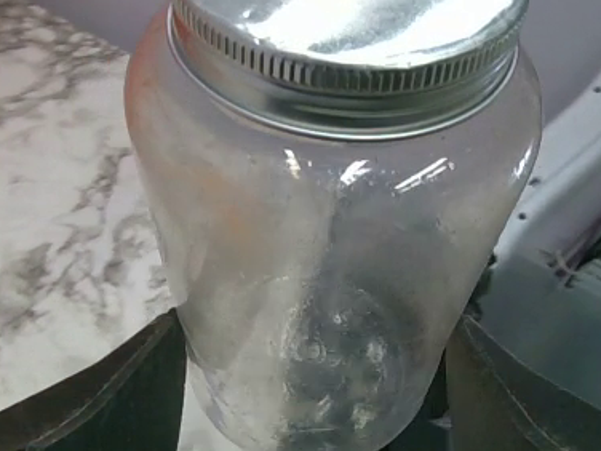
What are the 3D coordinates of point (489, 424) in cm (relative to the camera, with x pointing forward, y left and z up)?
(9.9, -3.1, -3.3)

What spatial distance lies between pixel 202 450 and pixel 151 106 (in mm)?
367

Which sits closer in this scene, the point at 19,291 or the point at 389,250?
the point at 389,250

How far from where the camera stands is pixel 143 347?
0.121 metres

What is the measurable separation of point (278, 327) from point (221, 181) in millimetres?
31

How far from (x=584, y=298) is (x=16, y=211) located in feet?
2.134

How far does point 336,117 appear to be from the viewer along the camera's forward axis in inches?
3.02

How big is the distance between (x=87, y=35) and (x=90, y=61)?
0.046 meters

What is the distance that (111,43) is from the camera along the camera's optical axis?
73.0 cm

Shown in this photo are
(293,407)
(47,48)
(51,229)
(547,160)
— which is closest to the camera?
(293,407)

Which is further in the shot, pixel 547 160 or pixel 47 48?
pixel 47 48

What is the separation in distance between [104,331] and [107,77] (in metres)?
0.312

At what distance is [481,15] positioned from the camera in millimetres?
79

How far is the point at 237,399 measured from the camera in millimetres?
132

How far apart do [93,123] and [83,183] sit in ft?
0.272

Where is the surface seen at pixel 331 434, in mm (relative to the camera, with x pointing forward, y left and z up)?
(134, -7, -45)

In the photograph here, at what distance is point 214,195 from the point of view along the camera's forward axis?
0.087 metres

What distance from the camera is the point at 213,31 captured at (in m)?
0.077

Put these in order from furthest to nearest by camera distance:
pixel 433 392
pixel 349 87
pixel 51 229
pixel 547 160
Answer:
pixel 433 392 → pixel 51 229 → pixel 547 160 → pixel 349 87

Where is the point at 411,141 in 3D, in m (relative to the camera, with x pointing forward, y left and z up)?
(0.080, -0.014, 0.011)

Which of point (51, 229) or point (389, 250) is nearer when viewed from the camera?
point (389, 250)

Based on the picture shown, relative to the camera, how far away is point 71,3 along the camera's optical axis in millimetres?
715

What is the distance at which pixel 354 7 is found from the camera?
0.254 feet
